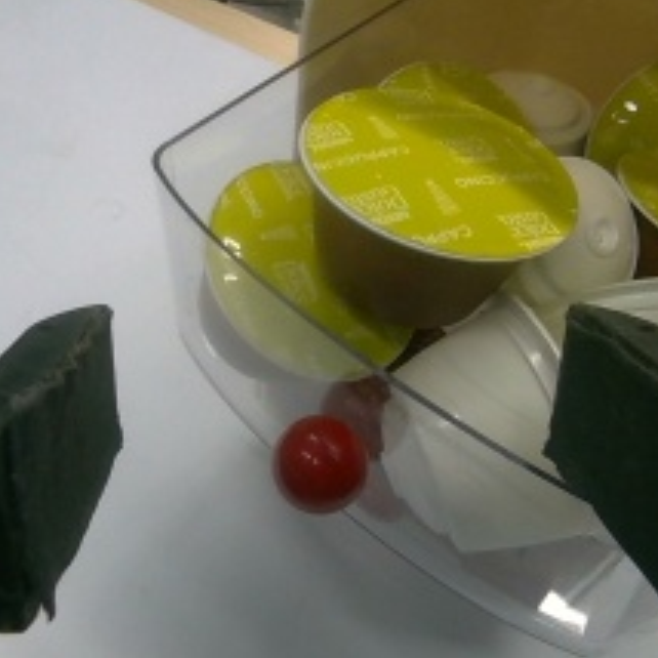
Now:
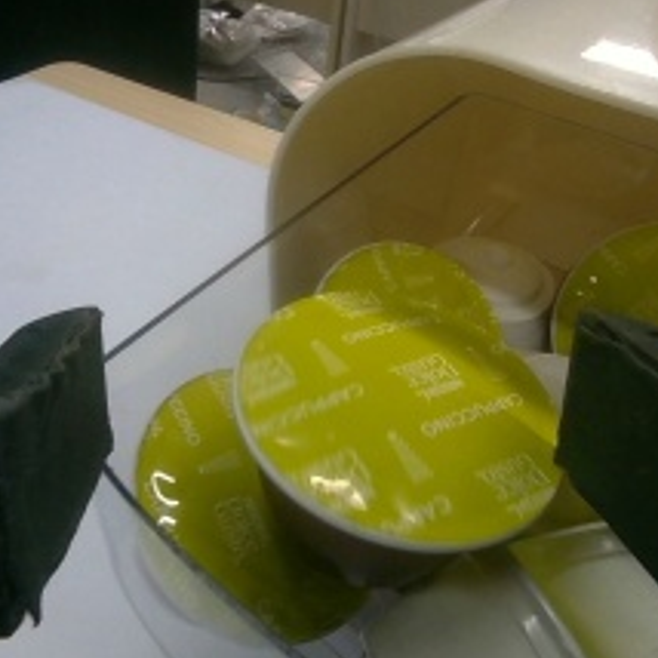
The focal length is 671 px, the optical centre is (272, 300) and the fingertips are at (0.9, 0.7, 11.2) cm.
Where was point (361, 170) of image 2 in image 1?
out of view
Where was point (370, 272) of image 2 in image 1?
[418, 81]
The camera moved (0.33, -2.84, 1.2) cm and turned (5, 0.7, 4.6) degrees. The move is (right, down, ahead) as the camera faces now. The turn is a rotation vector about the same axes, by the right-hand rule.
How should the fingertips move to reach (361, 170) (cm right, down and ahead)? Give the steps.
Match in image 1: out of view, so can't triangulate
Estimated depth ≈ 16.8 cm
Right of the camera = (x − centre x) × depth / focal length = (361 − 272) × 16.8 / 671 = 2.2 cm
Down from the camera = (y − centre y) × depth / focal length = (170 − 300) × 16.8 / 671 = -3.3 cm
From the fingertips = (right, down, depth) − fingertips = (2.2, -3.3, 16.8) − (0.9, 0.7, 11.2) = (1.3, -4.0, 5.6) cm
Would the fingertips close on that exact spot? no
